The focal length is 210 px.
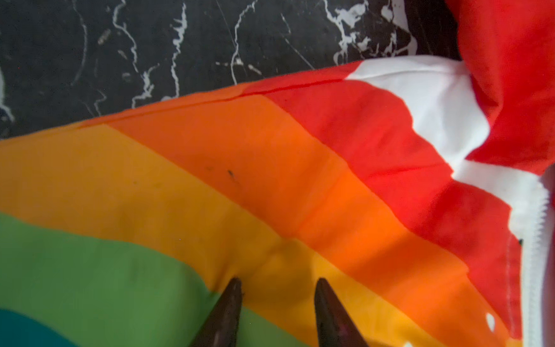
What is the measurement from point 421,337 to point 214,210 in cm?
11.3

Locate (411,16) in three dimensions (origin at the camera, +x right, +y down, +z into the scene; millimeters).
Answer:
(80, -88, 125)

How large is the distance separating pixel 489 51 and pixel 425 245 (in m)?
0.099

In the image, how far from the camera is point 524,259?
10.6 centimetres

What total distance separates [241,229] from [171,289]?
33 millimetres

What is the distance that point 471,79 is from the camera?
114mm

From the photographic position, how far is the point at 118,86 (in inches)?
3.73

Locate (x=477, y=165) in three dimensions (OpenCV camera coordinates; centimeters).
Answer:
(10.3, -0.4, 10.8)

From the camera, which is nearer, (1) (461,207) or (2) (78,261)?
(2) (78,261)

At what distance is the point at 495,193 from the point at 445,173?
2.7 centimetres

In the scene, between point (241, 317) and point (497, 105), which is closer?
point (241, 317)

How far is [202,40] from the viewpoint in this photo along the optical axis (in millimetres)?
102

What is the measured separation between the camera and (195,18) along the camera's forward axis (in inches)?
4.02

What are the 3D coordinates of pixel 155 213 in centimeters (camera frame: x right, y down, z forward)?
(-4.9, 1.5, 8.6)

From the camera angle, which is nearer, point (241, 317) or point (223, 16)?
point (241, 317)

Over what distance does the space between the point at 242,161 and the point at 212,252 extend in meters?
0.038

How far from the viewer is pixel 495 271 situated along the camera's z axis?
0.106 metres

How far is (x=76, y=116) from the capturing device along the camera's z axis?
0.300 feet

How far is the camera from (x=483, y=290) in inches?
4.16

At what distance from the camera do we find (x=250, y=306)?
8.9 cm

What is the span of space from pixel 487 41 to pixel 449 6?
0.105 ft
